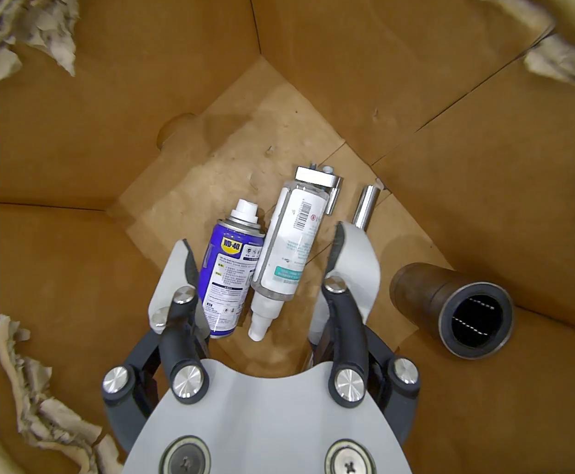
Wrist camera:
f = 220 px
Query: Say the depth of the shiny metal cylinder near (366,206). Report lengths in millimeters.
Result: Roughly 196 mm.
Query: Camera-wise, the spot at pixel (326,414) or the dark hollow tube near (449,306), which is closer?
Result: The spot at pixel (326,414).
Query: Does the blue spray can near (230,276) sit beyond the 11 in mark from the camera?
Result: No.
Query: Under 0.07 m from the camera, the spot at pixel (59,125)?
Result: No.
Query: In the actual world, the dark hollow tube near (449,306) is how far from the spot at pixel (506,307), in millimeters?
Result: Roughly 39 mm.
